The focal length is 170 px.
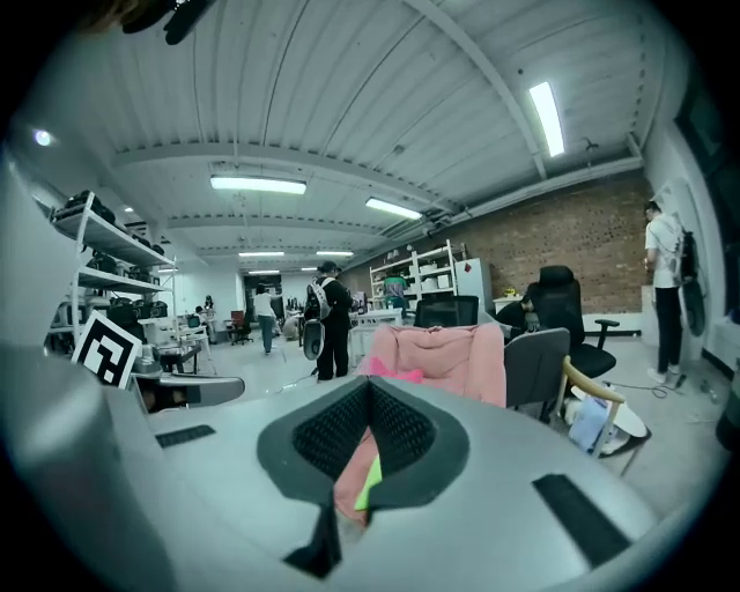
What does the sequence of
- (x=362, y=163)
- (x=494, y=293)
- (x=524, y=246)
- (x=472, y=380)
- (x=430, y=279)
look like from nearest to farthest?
(x=472, y=380), (x=362, y=163), (x=524, y=246), (x=494, y=293), (x=430, y=279)

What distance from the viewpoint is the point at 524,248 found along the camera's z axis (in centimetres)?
252.1

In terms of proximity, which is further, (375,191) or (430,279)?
(430,279)

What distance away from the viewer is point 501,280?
2953 millimetres

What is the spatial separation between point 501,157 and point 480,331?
280.8cm

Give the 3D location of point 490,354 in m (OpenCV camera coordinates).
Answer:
(0.451, 0.237, 0.562)

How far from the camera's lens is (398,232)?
14.156ft

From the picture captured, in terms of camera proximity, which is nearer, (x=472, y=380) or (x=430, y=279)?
(x=472, y=380)

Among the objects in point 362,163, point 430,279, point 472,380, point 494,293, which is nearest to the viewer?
point 472,380

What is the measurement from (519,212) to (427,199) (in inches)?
70.57

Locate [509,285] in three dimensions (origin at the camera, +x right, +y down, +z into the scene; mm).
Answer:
(2644, -131, 2828)

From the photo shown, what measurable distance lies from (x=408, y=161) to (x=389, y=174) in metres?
0.380

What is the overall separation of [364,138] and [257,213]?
100.35 inches

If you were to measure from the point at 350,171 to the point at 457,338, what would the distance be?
2.345 metres

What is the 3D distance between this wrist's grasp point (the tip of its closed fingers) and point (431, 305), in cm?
128.4

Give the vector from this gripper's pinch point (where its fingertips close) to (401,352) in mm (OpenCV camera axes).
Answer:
(162, 255, 749)

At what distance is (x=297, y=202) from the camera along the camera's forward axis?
2874 millimetres

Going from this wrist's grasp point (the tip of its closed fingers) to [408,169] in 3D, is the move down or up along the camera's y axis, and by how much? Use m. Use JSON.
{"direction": "up", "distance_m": 1.891}

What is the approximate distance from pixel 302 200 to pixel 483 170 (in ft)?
10.303

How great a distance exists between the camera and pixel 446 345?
73.7 centimetres

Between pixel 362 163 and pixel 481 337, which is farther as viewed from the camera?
pixel 362 163

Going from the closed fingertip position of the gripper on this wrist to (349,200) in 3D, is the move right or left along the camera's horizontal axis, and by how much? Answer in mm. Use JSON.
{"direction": "left", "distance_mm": 404}

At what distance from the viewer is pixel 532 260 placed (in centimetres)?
242.4

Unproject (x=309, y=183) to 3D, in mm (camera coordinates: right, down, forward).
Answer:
(-971, -1697, 2376)

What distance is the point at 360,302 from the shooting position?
2509 mm

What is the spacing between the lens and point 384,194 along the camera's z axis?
9.517 ft

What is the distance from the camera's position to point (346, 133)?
60.99 inches
